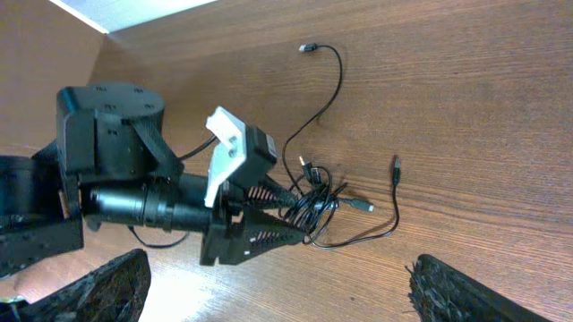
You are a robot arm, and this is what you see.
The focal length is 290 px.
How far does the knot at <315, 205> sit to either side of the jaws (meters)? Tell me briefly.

0.040 m right or so.

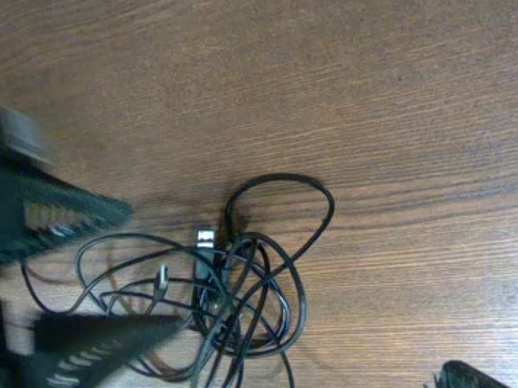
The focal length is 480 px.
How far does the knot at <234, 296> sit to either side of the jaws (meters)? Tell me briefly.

0.008 m right or so.

